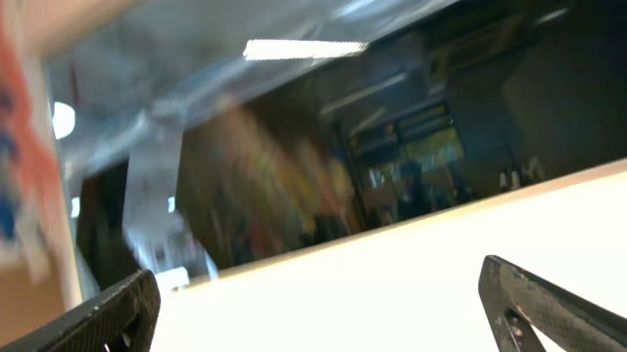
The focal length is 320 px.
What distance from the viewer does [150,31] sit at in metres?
1.345

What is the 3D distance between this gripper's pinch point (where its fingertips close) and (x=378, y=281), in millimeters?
613

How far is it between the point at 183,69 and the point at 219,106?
0.943ft

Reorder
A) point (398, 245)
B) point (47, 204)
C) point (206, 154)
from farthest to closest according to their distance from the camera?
point (206, 154), point (47, 204), point (398, 245)

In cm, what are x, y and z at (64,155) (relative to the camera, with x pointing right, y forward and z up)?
(-83.7, 106.9, 6.4)

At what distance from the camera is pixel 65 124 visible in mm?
1109

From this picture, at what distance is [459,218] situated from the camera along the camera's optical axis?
0.637 meters

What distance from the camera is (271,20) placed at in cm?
139.6

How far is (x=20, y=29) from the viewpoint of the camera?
1.065 m

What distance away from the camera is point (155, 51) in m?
1.383

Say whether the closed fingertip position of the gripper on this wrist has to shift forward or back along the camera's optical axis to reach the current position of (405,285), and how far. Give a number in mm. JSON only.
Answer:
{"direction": "forward", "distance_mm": 547}

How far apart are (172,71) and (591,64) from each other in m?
1.501

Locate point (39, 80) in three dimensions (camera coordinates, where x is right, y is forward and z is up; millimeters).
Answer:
(-922, 1072, 321)

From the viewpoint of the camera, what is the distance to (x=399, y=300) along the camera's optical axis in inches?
25.26

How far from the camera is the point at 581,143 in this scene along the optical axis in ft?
2.532

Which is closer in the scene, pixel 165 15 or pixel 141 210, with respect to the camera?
pixel 141 210

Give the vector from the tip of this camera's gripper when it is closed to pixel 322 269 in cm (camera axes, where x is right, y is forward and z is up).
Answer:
(2.7, 60.8, -17.5)

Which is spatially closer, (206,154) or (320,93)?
(320,93)

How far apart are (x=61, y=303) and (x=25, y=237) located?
217mm

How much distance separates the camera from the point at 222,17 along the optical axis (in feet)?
4.641

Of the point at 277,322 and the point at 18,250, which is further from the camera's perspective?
the point at 18,250

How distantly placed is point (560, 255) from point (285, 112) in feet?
3.025

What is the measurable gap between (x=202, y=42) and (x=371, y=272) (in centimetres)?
129.8

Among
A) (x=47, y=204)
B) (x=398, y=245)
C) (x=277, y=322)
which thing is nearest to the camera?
(x=398, y=245)

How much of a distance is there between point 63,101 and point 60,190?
0.345 metres

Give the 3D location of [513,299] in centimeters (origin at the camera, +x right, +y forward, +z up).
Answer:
(4.9, 7.6, -3.0)

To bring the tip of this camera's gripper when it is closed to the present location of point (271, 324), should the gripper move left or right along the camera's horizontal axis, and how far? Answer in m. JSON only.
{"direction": "left", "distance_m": 0.089}
